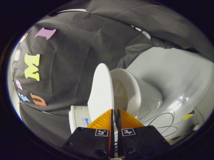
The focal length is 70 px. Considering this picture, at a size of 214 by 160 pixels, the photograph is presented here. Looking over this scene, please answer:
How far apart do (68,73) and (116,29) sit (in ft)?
2.71

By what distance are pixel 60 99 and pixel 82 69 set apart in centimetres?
72.4

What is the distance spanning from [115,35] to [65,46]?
1.902ft

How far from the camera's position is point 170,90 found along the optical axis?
36.5cm

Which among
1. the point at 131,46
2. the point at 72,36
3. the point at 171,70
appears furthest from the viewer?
the point at 131,46

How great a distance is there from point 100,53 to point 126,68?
1.511 feet

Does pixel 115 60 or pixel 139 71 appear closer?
pixel 139 71

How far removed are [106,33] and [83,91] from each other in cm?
98.9

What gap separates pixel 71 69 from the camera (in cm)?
85.1

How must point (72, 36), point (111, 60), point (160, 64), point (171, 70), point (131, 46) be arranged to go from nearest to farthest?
1. point (171, 70)
2. point (160, 64)
3. point (72, 36)
4. point (131, 46)
5. point (111, 60)

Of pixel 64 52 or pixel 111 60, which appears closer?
pixel 64 52

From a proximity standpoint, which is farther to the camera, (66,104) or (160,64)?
(66,104)

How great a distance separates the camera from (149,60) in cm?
63.9

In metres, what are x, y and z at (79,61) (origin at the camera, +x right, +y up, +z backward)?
(-0.352, 0.267, -0.834)

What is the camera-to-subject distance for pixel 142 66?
711mm

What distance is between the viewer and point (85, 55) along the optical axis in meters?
0.82

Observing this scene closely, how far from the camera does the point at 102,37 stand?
0.68 meters

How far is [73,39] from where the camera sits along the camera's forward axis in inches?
24.80

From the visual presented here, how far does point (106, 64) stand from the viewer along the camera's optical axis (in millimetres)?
985

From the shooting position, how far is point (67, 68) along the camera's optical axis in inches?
31.97

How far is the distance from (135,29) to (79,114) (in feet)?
3.42

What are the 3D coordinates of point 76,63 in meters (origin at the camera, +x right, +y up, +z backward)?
(-0.388, 0.243, -0.833)

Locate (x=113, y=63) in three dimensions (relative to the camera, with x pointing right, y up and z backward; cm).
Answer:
(9.5, 26.9, -101.8)
